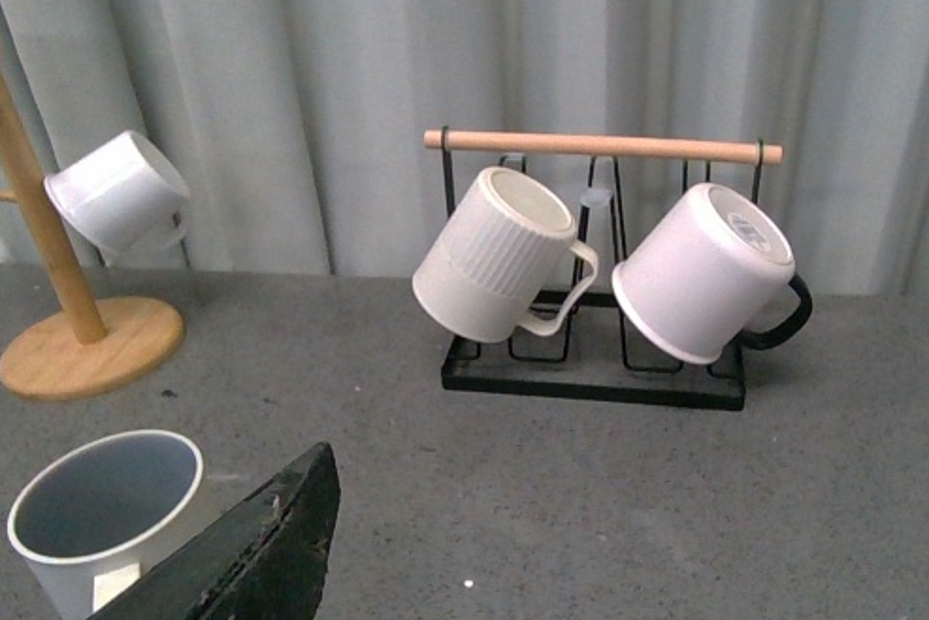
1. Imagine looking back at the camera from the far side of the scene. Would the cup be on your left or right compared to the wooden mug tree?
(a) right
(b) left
b
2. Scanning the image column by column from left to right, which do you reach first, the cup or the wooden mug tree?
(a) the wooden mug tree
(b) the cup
a
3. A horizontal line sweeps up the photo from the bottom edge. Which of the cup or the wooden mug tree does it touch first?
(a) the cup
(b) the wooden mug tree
b
